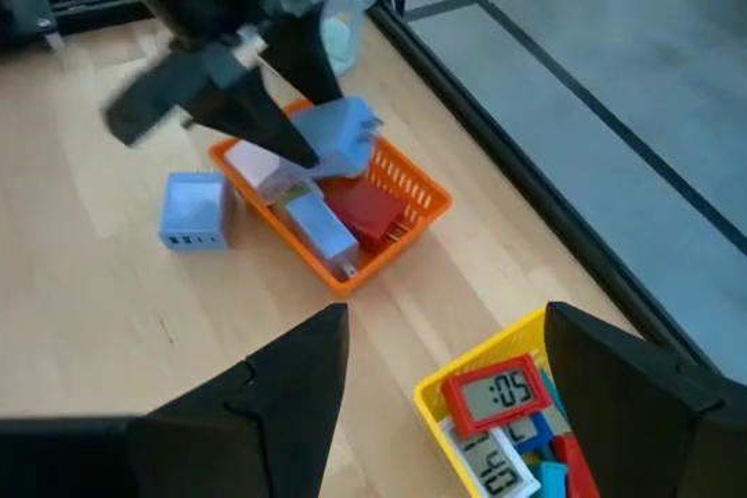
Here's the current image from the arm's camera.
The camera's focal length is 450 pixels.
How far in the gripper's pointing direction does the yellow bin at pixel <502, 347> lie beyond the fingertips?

16.3 cm

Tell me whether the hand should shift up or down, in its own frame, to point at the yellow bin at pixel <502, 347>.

down

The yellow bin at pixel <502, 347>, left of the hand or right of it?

right

